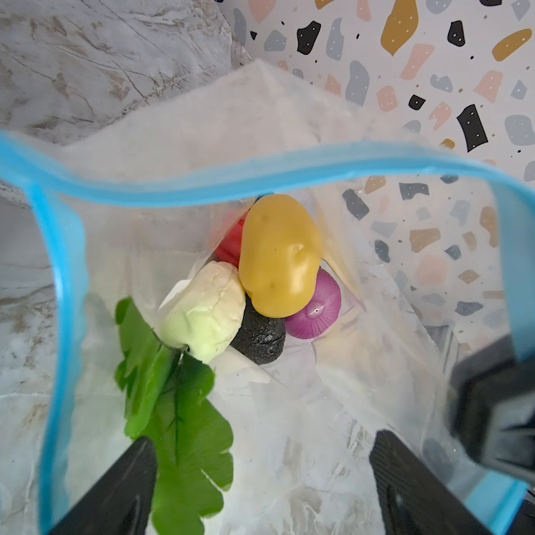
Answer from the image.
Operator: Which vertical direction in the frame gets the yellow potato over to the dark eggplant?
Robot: Down.
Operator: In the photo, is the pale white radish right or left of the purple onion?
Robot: Left.
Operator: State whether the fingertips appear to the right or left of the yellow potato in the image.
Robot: Left.
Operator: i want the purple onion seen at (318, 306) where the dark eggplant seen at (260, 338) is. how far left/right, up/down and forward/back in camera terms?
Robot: Left: 0.053 m, down: 0.025 m and back: 0.012 m.
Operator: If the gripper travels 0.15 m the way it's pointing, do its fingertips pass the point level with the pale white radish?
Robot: Yes.
